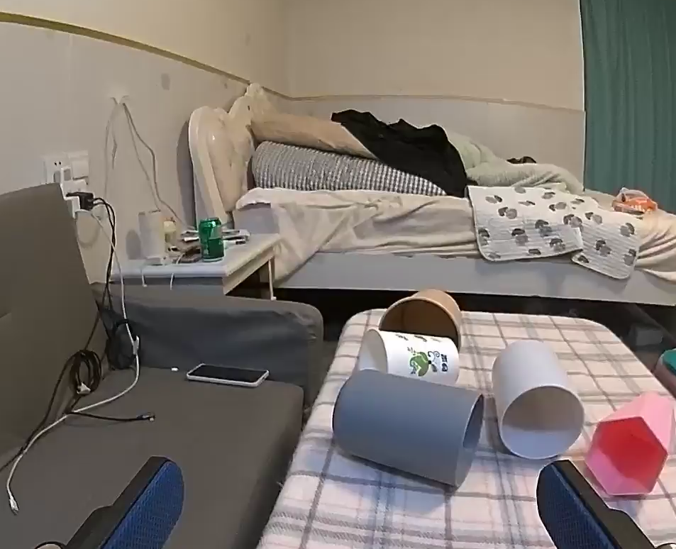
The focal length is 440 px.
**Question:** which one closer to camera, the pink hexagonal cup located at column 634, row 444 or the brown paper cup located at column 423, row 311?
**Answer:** The pink hexagonal cup

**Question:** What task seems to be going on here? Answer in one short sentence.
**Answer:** The gripper seems to be about to pick up or sort the cups lying on the checked cloth.

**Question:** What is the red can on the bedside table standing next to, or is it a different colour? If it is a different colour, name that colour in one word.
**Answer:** Green

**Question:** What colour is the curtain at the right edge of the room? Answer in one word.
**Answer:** Green

